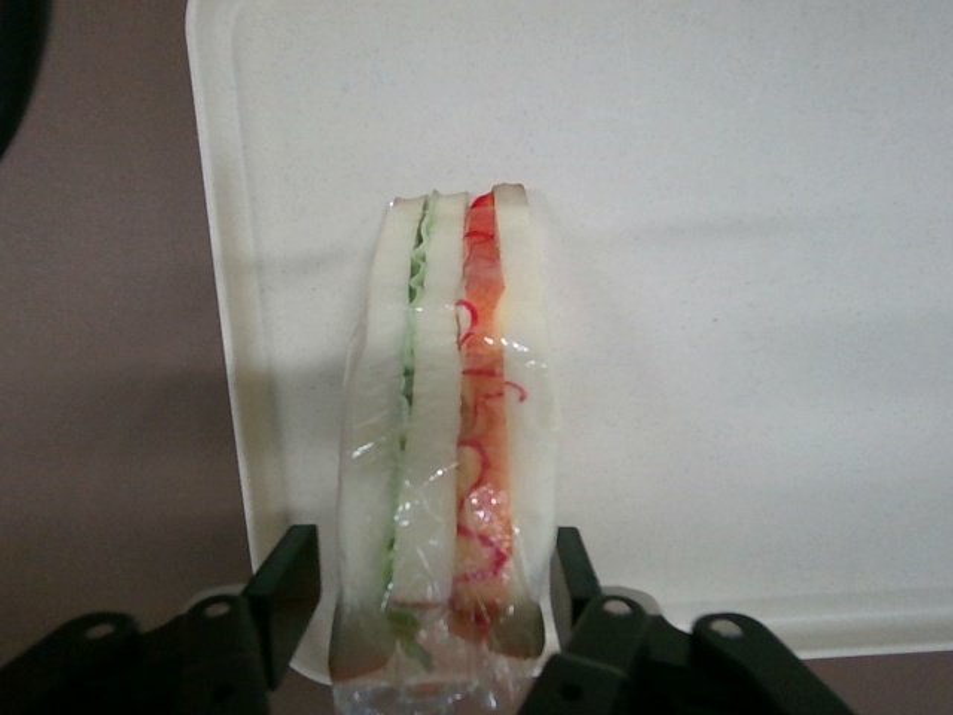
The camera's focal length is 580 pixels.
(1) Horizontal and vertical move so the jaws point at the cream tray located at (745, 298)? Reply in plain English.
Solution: Shift 4.3 inches right and 2.7 inches up.
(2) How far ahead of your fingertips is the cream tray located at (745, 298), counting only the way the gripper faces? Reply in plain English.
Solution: 2.3 inches from the fingertips.
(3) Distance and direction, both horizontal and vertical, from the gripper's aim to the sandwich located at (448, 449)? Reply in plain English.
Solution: Approximately 0.2 inches right and 1.3 inches up.
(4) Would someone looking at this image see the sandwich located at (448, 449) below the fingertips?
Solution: No.
